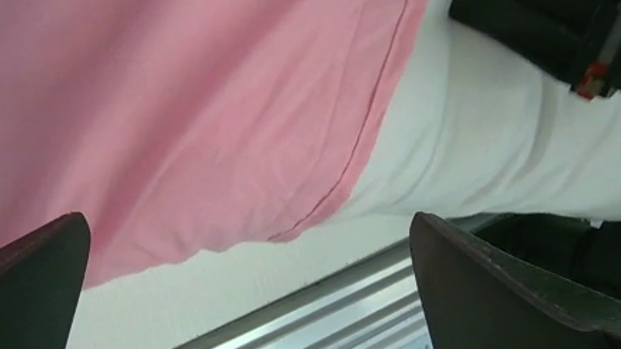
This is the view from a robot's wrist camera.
Suppose you trimmed away the left half of the picture. Would most of the pillowcase near column 108, row 22 remain?
Answer: no
Were the pillowcase near column 108, row 22 exchanged with an item placed at the very middle of the picture, in which direction, left or right, would the pillowcase near column 108, row 22 be carried?
Answer: right
